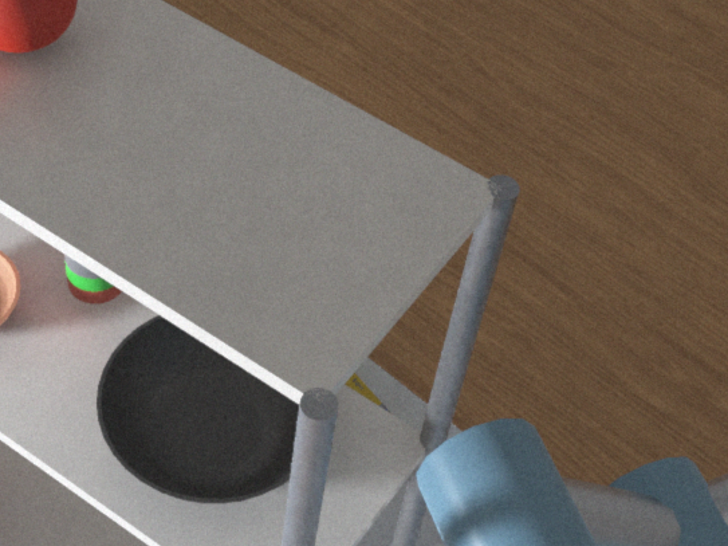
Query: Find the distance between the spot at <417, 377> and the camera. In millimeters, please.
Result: 2325 millimetres.
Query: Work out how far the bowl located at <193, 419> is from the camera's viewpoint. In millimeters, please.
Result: 920 millimetres.
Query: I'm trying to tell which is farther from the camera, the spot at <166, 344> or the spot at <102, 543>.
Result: The spot at <102, 543>.
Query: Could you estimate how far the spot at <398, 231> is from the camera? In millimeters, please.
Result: 703 millimetres.
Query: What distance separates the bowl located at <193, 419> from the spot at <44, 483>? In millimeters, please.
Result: 312 millimetres.
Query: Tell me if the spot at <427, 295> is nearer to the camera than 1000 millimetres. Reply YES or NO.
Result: NO.
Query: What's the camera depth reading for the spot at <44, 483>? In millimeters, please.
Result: 1173 millimetres.
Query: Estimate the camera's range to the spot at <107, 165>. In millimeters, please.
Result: 710 millimetres.
